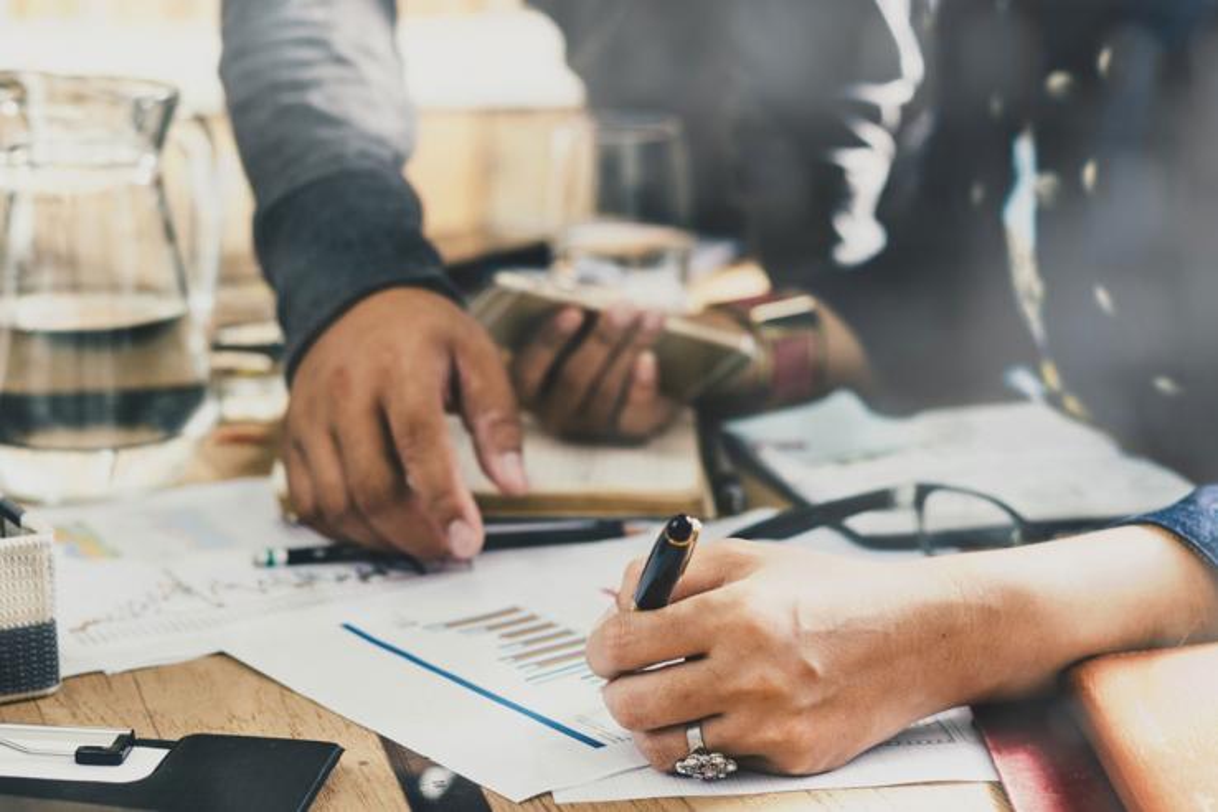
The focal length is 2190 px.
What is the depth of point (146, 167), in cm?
102.9
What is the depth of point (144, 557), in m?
0.957
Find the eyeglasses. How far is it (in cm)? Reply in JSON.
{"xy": [928, 522], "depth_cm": 97.2}
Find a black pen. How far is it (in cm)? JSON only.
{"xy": [495, 542], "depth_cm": 97.2}
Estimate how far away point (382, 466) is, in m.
0.947
